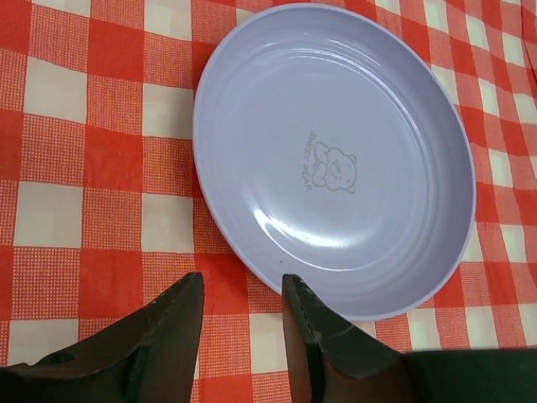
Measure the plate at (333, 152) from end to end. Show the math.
Real size ≈ 19.3 cm
Opposite edges: (259, 14), (407, 310)
Apparent size = √((407 − 259)² + (310 − 14)²) = 331 px
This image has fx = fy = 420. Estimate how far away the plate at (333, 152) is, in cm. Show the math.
Distance = focal length × real size ÷ apparent size = 420 × 19.3 ÷ 331 = 24.5 cm
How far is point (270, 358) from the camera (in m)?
0.225
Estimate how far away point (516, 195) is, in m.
0.346
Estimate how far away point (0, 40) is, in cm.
19.9
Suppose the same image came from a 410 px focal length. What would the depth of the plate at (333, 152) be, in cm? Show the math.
Distance = focal length × real size ÷ apparent size = 410 × 19.3 ÷ 331 = 23.9 cm
